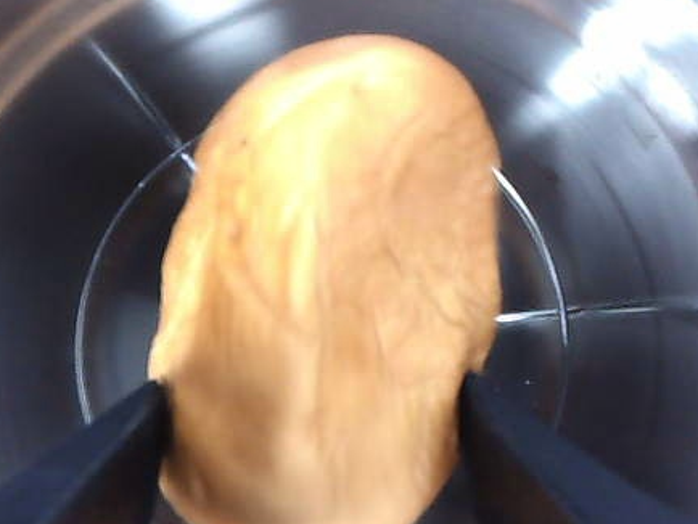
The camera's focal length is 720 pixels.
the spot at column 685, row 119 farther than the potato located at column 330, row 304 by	2 cm.
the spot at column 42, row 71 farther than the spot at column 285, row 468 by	3 cm.
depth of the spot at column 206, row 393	11 cm.
